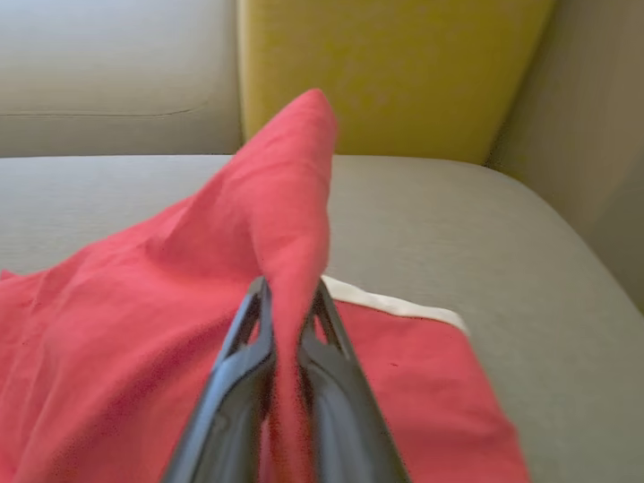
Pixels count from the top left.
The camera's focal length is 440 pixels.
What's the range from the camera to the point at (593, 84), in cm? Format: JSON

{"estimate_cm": 35}

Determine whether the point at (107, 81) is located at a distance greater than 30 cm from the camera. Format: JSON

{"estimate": true}

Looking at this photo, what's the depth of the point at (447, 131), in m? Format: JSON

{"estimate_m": 0.44}

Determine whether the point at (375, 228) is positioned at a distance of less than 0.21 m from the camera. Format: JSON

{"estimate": false}

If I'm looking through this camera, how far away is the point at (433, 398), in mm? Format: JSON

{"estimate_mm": 206}

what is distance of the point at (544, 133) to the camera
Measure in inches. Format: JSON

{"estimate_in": 16}

